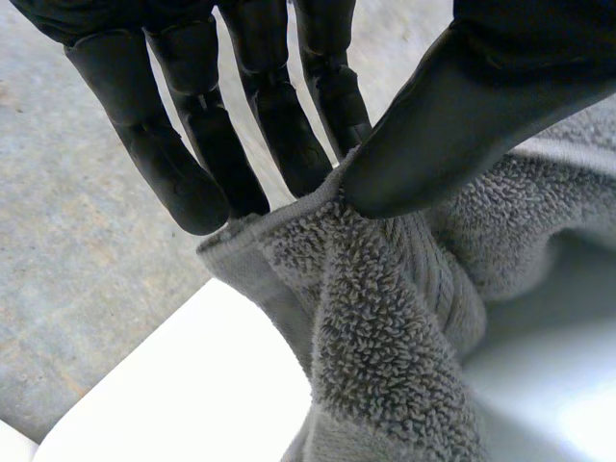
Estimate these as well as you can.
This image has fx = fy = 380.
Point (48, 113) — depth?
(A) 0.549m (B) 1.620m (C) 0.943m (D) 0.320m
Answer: A
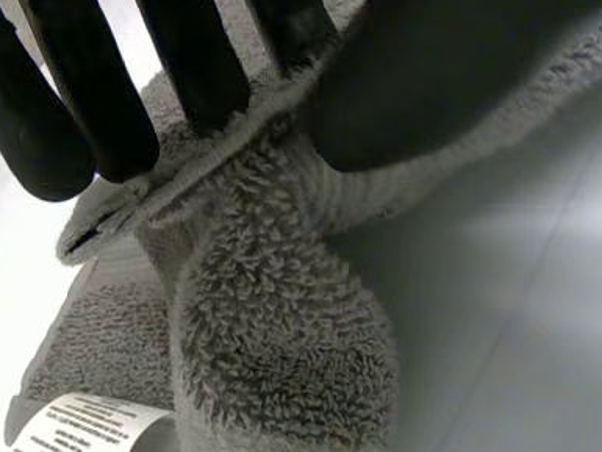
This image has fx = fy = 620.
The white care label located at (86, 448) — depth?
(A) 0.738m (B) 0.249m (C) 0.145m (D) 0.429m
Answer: C
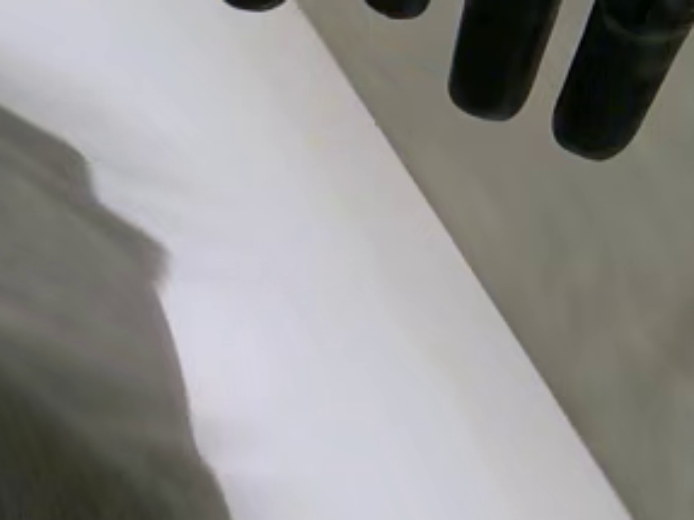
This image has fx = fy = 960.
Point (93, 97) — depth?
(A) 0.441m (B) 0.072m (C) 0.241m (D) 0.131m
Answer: A
